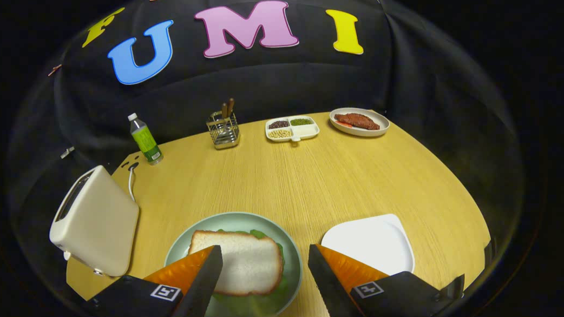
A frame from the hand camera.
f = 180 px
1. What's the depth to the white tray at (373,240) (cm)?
20.6
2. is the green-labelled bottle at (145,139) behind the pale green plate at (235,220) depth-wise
yes
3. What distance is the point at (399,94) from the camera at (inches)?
27.0
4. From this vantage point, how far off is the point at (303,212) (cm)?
27.9
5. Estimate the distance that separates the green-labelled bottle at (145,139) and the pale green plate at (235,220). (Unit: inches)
18.2
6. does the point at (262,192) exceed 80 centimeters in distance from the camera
no
